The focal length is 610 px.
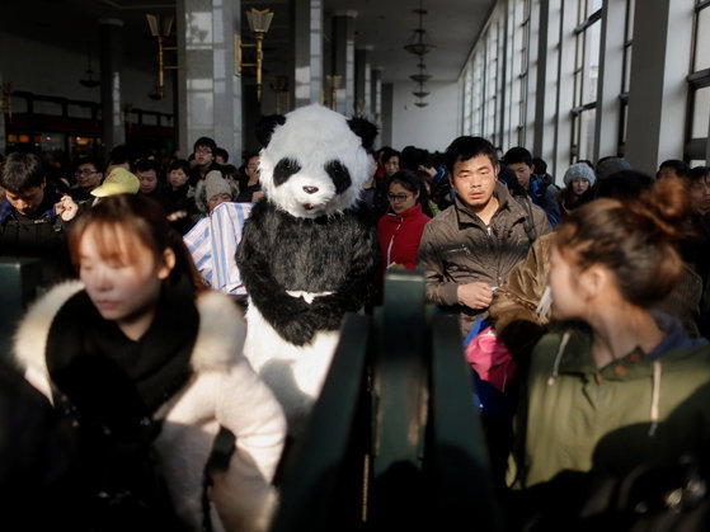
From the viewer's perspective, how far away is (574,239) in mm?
1356

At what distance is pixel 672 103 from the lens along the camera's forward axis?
282 inches

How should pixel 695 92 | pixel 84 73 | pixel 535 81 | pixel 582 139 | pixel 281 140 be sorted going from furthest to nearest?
1. pixel 84 73
2. pixel 535 81
3. pixel 582 139
4. pixel 695 92
5. pixel 281 140

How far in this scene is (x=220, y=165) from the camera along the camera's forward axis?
6492mm

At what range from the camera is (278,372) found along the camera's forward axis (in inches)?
94.9

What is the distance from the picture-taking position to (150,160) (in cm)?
546

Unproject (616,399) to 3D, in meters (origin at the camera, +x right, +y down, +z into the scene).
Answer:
(0.55, 0.28, 1.29)

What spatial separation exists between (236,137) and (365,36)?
15.3m

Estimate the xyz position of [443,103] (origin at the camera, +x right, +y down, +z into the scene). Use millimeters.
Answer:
(5166, -9449, 35642)

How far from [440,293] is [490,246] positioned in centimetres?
31

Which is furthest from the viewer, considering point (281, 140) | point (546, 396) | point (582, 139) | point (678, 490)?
point (582, 139)

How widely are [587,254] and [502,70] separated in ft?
63.2

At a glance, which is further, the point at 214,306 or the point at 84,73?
the point at 84,73

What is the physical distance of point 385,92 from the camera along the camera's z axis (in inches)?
1394

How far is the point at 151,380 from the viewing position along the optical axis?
1.43 metres

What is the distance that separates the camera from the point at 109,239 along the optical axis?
1423 millimetres

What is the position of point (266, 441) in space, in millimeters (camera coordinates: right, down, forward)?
(-234, 461, 1611)

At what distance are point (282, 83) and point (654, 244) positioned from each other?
14319 millimetres

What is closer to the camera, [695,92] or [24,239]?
[24,239]

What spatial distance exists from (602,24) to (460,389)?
33.6ft

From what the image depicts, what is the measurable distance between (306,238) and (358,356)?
1.65m

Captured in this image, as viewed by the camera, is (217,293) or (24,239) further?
(24,239)

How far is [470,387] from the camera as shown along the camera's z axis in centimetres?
86
